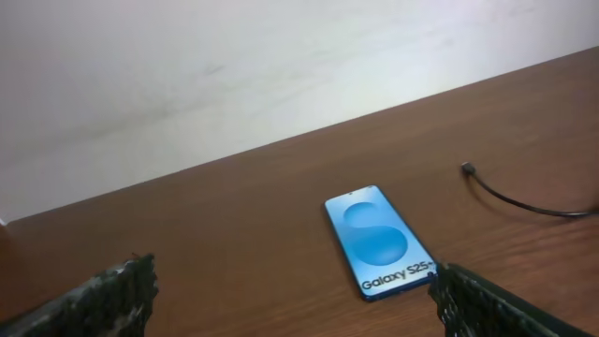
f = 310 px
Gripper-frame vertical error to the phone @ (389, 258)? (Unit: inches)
down by 5.5 inches

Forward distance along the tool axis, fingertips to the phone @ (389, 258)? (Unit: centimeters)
roughly 16.0 centimeters

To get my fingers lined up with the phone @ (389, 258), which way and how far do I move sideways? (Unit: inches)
right by 3.5 inches

